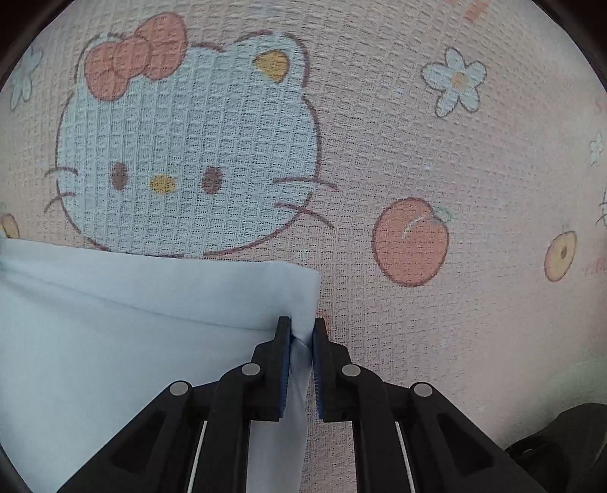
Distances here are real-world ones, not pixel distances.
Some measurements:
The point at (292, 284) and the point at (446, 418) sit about 9 centimeters from each other.
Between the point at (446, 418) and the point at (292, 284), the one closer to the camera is the point at (446, 418).
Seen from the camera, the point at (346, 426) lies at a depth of 12 centimeters.
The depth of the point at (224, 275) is 13 centimeters.
